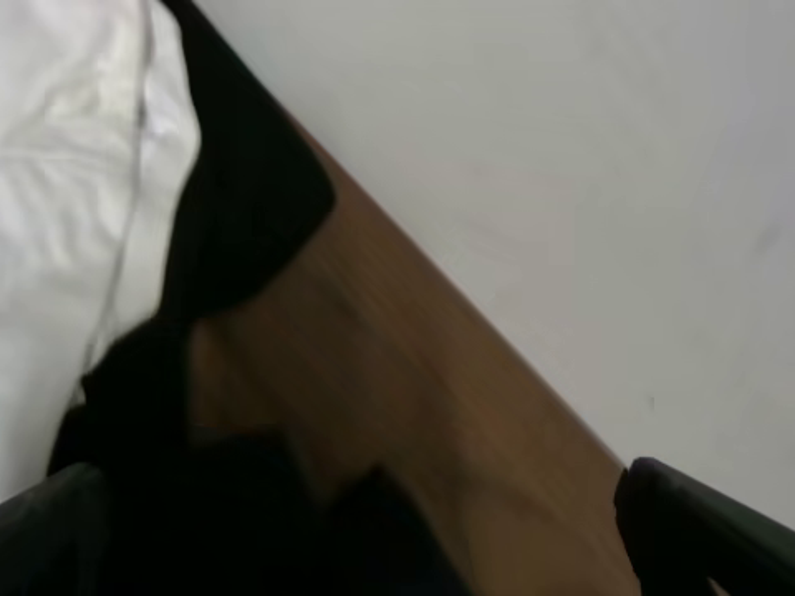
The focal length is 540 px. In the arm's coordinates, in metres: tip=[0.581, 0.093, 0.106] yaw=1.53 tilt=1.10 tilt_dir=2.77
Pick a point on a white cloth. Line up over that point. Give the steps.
White cloth: pixel (19, 139)
Going straight down, the gripper lands at: (182, 546)
Error right in the picture ≈ -0.085 m
Error up in the picture ≈ 0.123 m
Picture right, in the arm's axes = (cos(yaw), sin(yaw)) = (cos(1.53), sin(1.53)) = (0.041, 0.999)
Picture up, in the arm's axes = (-sin(yaw), cos(yaw)) = (-0.999, 0.041)
Move = error right × picture right + error up × picture up = -0.085 × (0.041, 0.999) + 0.123 × (-0.999, 0.041) = (-0.126, -0.080) m
New position = tip + move = (0.581, 0.093) + (-0.126, -0.080) = (0.455, 0.013) m
Length of the move = √((-0.126)² + (-0.080)²) = 0.149 m
Lined up to begin with (within 0.02 m)? 0.149 ≥ 0.02, so no
